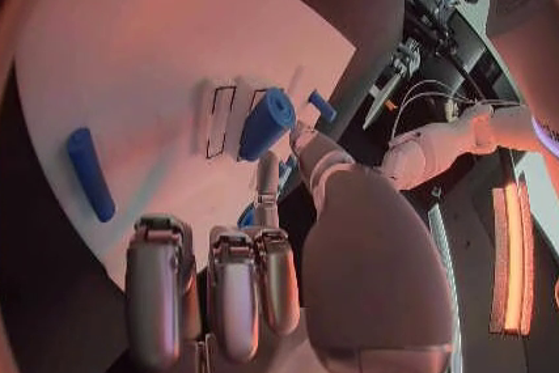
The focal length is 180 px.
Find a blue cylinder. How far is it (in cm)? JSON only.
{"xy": [274, 114], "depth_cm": 13.0}
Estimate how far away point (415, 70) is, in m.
1.09
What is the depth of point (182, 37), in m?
0.07
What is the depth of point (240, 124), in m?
0.14
